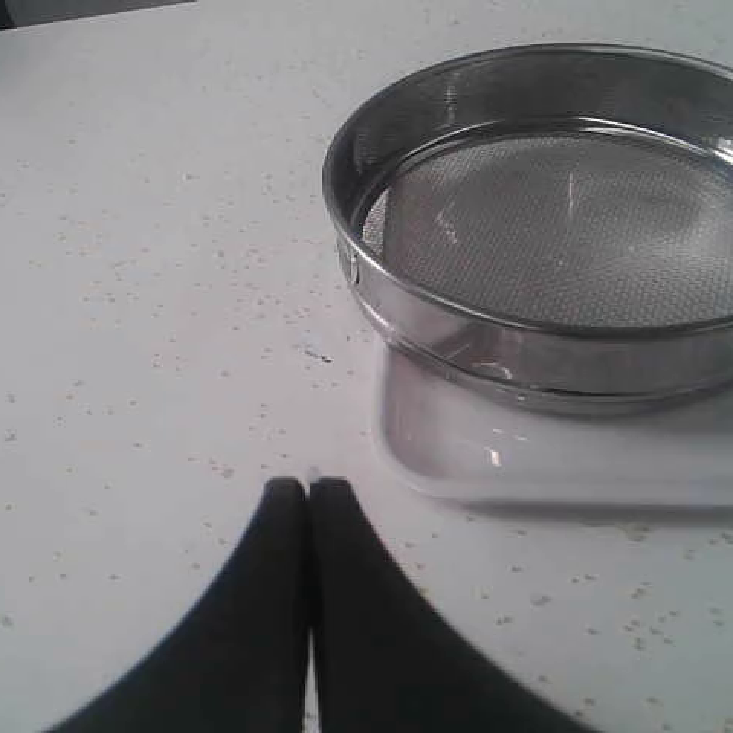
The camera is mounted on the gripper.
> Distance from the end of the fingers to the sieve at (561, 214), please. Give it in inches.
Roughly 10.6 in.
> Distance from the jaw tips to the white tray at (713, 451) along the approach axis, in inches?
Roughly 5.2 in.
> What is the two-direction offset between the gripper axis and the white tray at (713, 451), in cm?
Right: 14.4 cm and down: 6.0 cm.
